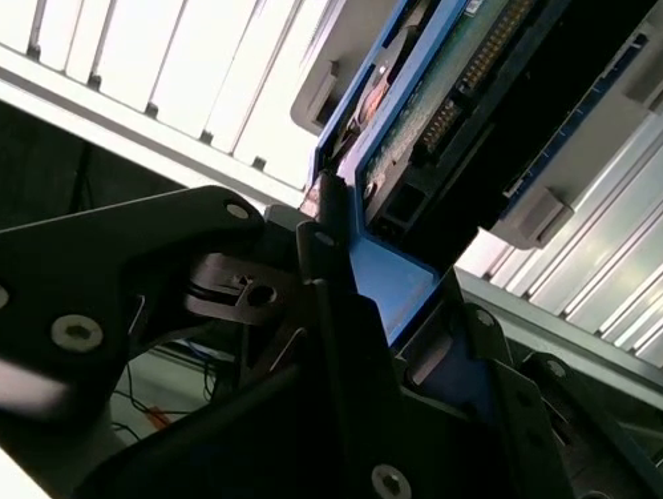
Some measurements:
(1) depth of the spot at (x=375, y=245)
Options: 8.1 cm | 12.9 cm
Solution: 12.9 cm
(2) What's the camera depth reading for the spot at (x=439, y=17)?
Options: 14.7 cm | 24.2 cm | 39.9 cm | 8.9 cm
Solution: 14.7 cm
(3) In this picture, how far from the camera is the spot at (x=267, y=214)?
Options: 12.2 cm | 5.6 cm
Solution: 12.2 cm
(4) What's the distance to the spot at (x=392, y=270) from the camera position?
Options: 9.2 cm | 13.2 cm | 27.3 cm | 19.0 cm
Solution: 13.2 cm
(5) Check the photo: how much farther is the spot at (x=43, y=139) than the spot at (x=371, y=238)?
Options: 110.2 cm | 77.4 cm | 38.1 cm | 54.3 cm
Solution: 110.2 cm
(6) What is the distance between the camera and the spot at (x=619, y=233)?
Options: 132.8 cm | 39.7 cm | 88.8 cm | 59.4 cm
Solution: 39.7 cm
